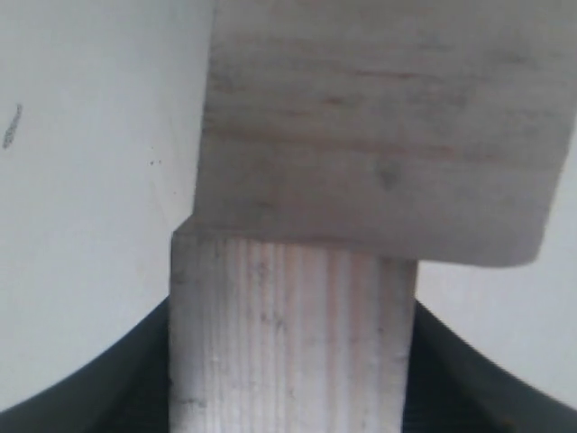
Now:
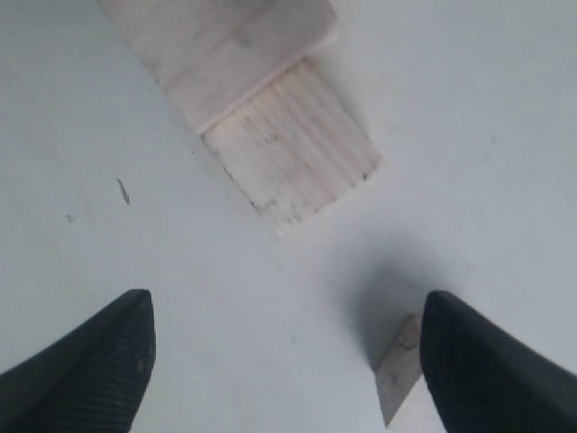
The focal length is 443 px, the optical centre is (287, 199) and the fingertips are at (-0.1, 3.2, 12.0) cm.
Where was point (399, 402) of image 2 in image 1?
out of view
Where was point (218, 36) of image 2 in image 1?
[361, 132]
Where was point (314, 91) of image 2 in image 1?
[385, 305]
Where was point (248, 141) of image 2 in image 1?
[236, 292]
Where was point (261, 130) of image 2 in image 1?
[268, 294]
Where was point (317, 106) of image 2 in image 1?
[373, 329]
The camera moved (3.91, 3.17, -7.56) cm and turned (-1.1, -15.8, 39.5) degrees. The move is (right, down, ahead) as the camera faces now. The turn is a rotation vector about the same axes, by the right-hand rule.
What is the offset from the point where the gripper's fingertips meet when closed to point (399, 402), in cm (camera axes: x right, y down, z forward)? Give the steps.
Same point in image 1: out of view, so can't triangulate
Depth by eye ≈ 19.3 cm
Right of the camera = (x − centre x) × depth ÷ focal length = (399 − 287) × 19.3 ÷ 443 = 4.9 cm
Down from the camera = (y − centre y) × depth ÷ focal length = (402 − 199) × 19.3 ÷ 443 = 8.8 cm
From the fingertips = (right, down, depth) − fingertips = (4.9, 8.8, 19.3) − (-0.1, 3.2, 12.0) = (5.0, 5.6, 7.3) cm
Between the fingers? no
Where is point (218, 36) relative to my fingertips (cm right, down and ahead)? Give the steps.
Same point in image 1: (361, 132)
Lens distortion: small
Corrected for the turn = (361, 132) rotated by (1.1, 15.8, -39.5) degrees = (417, 42)
Parallax in x = 417 − 218 = 199 px
Pixels from centre = 417 − 287 = 130 px
Depth = (focal length × move right − pixels from centre × move ahead) ÷ parallax = (443 × 3.91 − 130 × (-7.56)) ÷ 199 = (1732.13 − (-982.8)) ÷ 199 = 2714.93 ÷ 199 = 13.6 cm
Right of the camera = (x − centre x) × depth ÷ focal length = (218 − 287) × 13.6 ÷ 443 = -2.1 cm
Down from the camera = (y − centre y) × depth ÷ focal length = (36 − 199) × 13.6 ÷ 443 = -5.0 cm
From the fingertips = (right, down, depth) − fingertips = (-2.1, -5.0, 13.6) − (-0.1, 3.2, 12.0) = (-2.0, -8.2, 1.6) cm
Between the fingers? no
